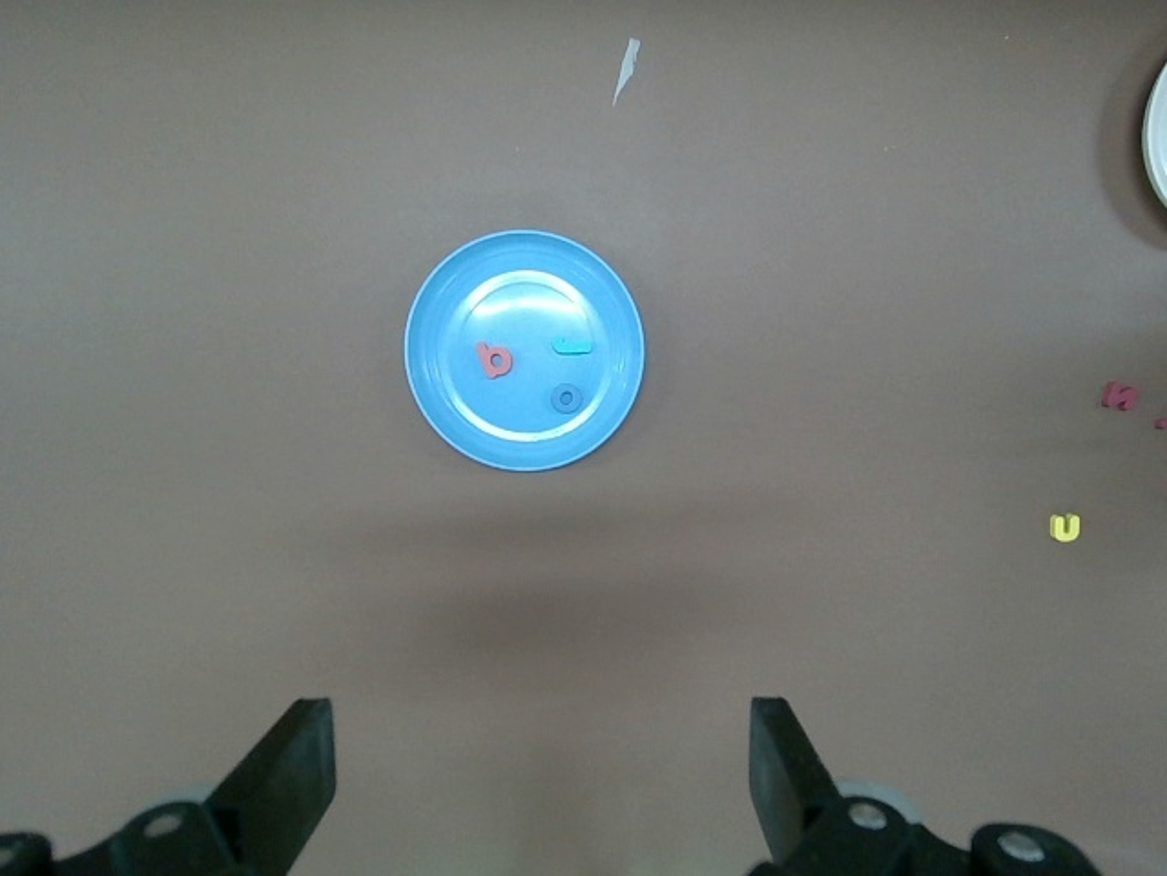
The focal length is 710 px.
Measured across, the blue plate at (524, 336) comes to 197 millimeters.
